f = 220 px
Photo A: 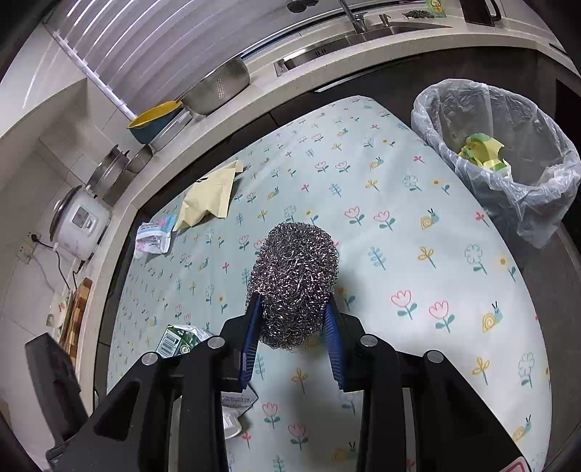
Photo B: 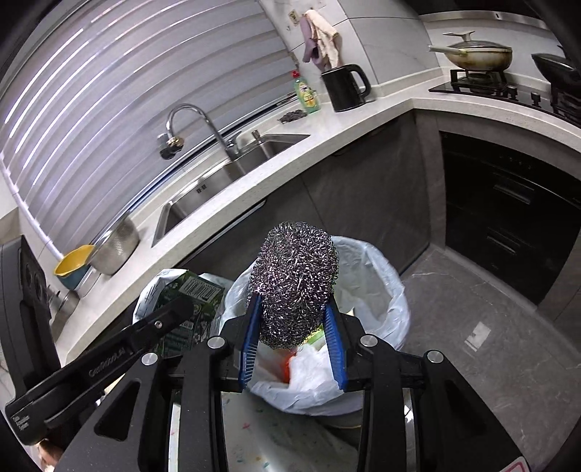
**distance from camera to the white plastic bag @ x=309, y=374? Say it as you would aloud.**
Ten inches.

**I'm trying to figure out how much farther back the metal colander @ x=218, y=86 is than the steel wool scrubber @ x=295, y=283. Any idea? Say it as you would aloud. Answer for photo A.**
Sixteen inches.

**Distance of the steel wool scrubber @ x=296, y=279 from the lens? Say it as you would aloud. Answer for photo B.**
Four inches.

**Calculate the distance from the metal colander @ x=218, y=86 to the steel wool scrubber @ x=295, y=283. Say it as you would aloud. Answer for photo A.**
Twenty-six inches.

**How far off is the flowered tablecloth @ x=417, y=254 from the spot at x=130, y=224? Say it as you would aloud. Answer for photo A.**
Twenty-eight inches.

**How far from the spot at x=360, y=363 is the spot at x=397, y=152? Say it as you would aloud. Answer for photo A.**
Nine inches.

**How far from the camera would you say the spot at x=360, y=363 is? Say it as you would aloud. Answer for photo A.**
Three inches.

